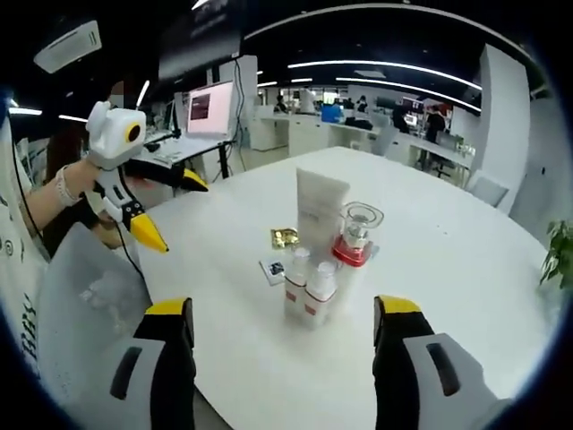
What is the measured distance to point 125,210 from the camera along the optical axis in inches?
5.09

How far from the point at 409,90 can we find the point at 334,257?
5.508 metres

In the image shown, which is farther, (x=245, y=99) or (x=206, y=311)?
(x=245, y=99)

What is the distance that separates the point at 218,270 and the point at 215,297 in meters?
0.061

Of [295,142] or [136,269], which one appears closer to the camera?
[136,269]

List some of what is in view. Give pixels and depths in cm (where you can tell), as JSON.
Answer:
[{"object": "white tabletop", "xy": [466, 269]}, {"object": "tall pale tube", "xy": [320, 215], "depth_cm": 19.4}]

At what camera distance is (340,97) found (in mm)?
4423

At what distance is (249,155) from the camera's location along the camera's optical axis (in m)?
3.488

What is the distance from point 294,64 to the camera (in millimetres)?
4012

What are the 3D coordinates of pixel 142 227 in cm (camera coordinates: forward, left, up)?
(13.2, 12.3, -1.0)

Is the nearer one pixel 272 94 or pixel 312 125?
pixel 312 125

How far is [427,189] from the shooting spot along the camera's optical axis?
2.047ft

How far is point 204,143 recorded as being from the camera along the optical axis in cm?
64.9

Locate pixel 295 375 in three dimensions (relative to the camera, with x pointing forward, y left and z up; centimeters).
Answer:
(16.9, -1.5, -19.4)

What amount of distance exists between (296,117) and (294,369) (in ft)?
10.814

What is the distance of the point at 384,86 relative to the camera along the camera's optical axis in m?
3.667

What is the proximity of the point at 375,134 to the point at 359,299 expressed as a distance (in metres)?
2.348

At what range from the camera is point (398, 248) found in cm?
35.2
